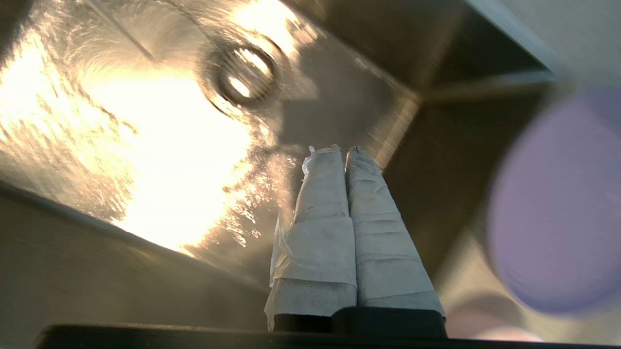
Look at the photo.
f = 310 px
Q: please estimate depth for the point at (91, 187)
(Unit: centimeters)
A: 40.5cm or so.
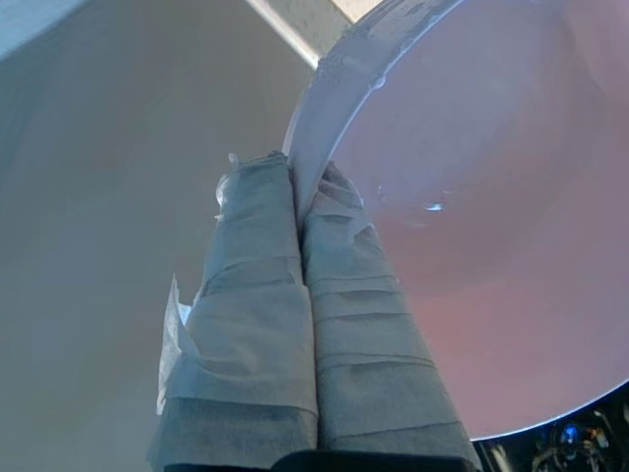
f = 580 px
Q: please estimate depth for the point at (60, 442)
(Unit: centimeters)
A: 48.5cm or so.
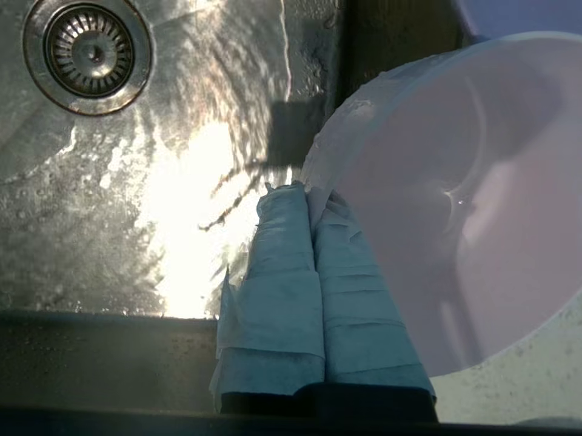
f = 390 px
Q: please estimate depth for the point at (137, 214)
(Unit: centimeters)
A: 39.1cm or so.
